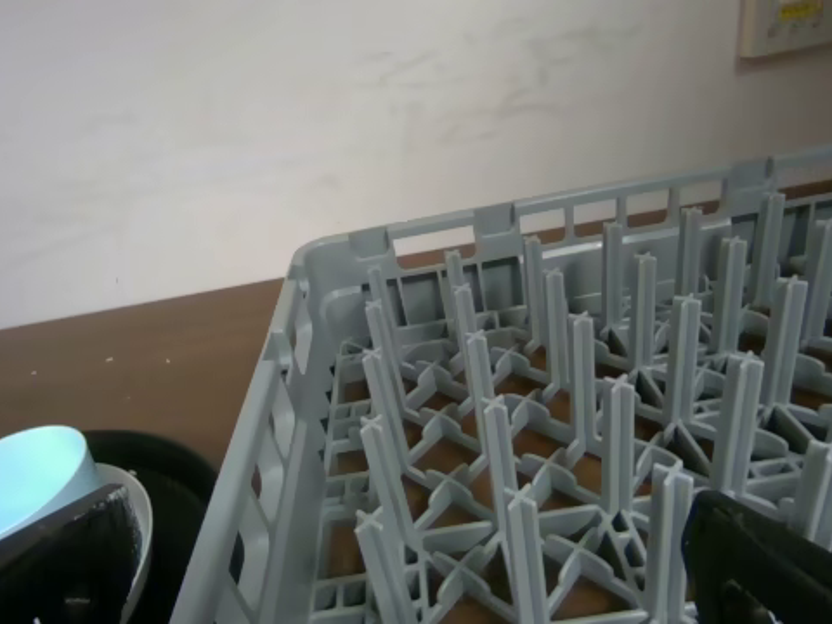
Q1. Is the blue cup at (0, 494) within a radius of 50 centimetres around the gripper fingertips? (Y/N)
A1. Y

